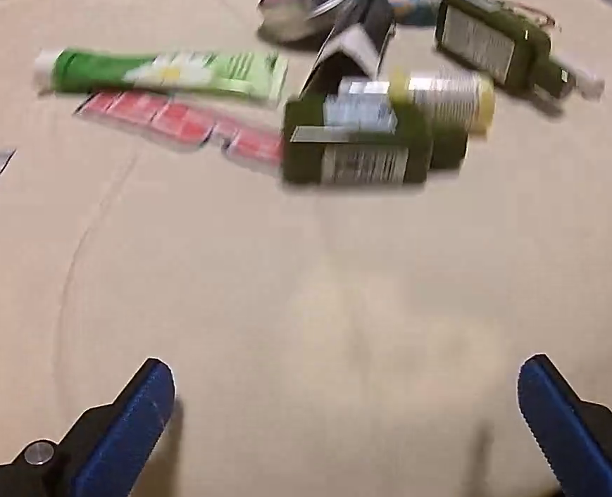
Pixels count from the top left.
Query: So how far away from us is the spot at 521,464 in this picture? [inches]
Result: ~4.6 inches
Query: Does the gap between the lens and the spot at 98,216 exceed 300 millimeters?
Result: no
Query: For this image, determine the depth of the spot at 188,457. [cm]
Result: ~11.6 centimeters
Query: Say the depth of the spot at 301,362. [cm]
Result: ~13.5 centimeters
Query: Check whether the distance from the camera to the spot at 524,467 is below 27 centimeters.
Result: yes
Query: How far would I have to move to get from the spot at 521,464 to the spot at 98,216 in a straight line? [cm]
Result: ~18.4 centimeters
